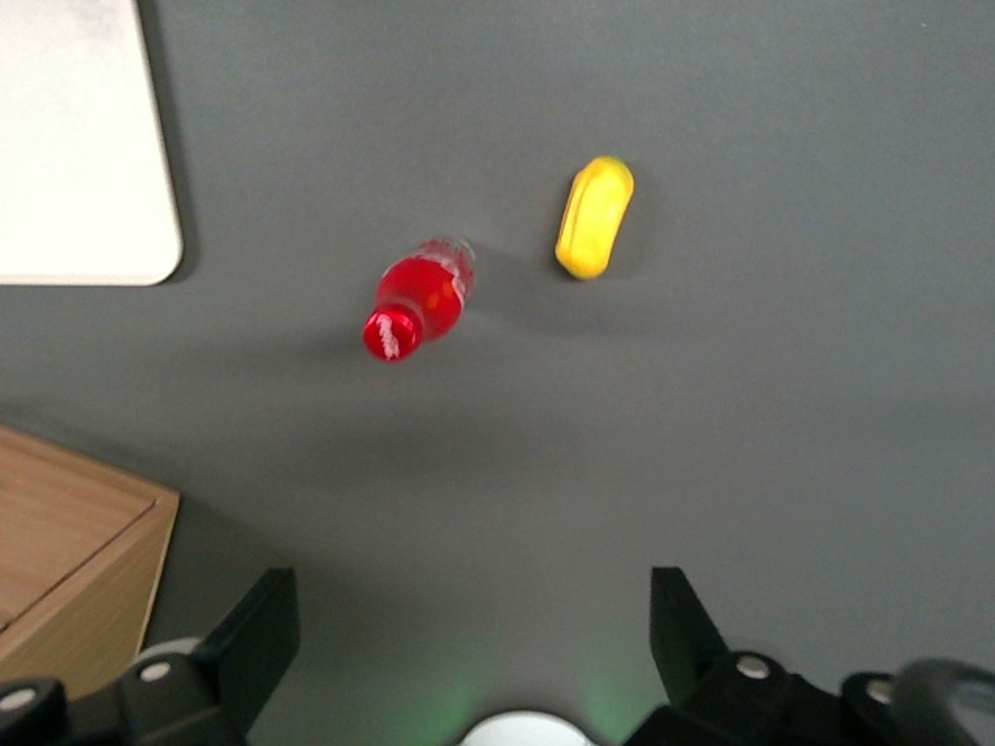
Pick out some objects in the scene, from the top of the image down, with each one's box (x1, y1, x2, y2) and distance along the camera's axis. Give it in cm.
white rectangular board: [0, 0, 182, 284]; 44.9 cm
yellow plastic object: [555, 155, 634, 280]; 39.5 cm
red soda bottle: [362, 238, 474, 362]; 31.8 cm
wooden box: [0, 426, 179, 698]; 45.7 cm

